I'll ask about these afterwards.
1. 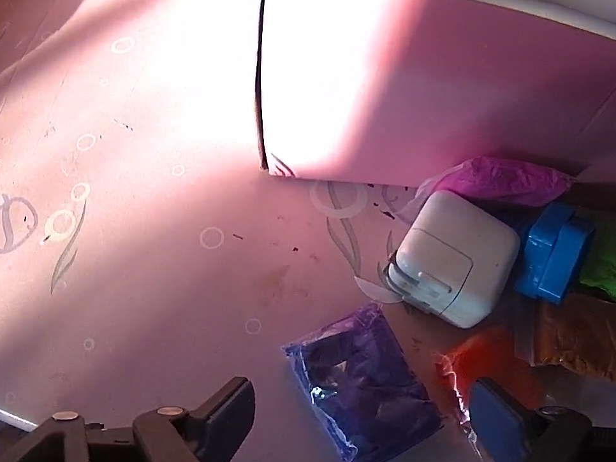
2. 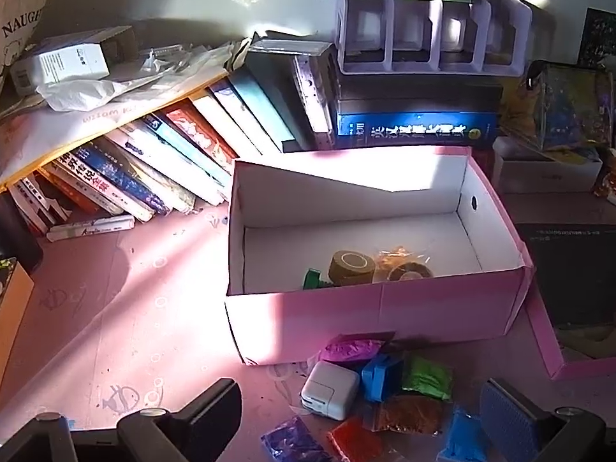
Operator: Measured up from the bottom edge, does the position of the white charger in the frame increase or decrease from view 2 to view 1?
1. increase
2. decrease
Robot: 1
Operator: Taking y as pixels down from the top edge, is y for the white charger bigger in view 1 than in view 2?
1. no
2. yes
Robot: 1
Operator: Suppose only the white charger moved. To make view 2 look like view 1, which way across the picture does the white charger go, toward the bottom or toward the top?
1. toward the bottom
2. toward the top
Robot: 2
